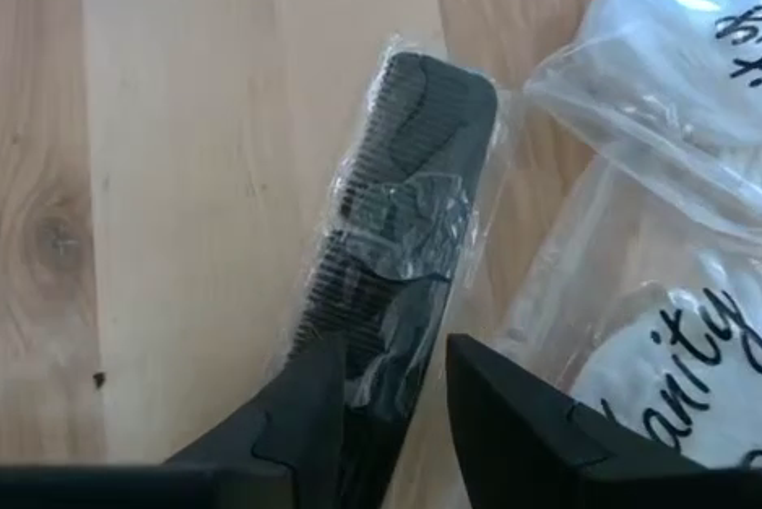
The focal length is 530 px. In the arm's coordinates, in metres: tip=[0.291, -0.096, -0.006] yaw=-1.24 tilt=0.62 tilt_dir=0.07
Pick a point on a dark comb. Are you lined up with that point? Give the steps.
Dark comb: pixel (398, 207)
Going straight down, the gripper lands at: (398, 353)
Offset right in the image ≈ 0.001 m
Offset up in the image ≈ 0.034 m
Image right, in the arm's axes = (cos(yaw), sin(yaw)) = (cos(-1.24), sin(-1.24)) = (0.325, -0.946)
Image up, in the arm's axes = (-sin(yaw), cos(yaw)) = (0.946, 0.325)
Move = offset right × image right + offset up × image up = 0.001 × (0.325, -0.946) + 0.034 × (0.946, 0.325) = (0.032, 0.010) m
New position = tip + move = (0.291, -0.096) + (0.032, 0.010) = (0.323, -0.086) m
Length of the move = √(0.032² + 0.010²) = 0.034 m
Lined up (within 0.02 m)? 0.034 ≥ 0.02, so no
